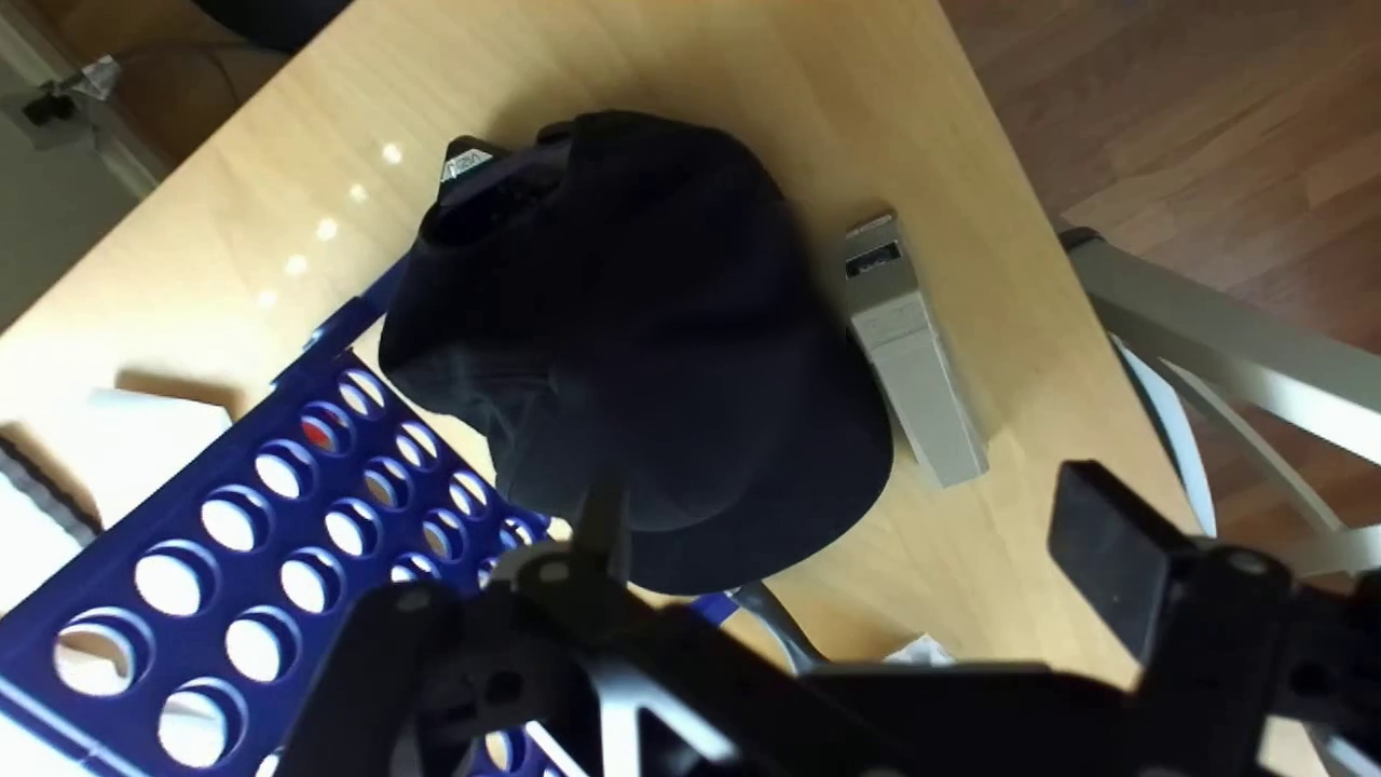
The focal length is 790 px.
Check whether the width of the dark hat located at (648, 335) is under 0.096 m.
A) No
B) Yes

A)

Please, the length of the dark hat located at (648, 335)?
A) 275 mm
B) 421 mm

A)

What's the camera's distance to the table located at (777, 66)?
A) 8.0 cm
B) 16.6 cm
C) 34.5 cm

C)

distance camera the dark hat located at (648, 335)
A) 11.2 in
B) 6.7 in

A)

